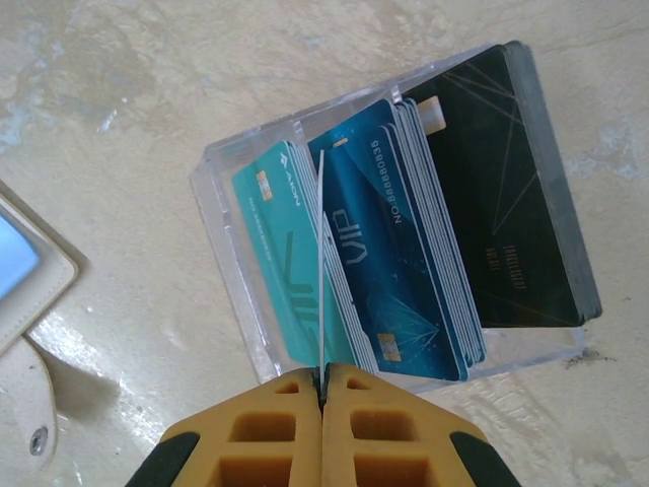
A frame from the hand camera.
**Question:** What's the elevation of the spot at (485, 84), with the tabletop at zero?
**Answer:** 68 mm.

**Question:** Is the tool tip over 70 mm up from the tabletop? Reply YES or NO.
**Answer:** YES.

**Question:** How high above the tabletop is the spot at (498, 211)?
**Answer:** 64 mm.

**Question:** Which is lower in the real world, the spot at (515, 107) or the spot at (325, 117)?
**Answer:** The spot at (325, 117).

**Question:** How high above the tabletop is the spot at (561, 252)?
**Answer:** 74 mm.

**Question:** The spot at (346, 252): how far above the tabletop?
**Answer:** 40 mm.

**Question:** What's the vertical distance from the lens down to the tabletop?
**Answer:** 185 mm.

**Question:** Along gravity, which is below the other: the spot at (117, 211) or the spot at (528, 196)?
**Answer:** The spot at (117, 211).

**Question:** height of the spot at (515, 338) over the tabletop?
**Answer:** 0 mm.

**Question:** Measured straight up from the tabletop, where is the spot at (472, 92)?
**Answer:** 65 mm.

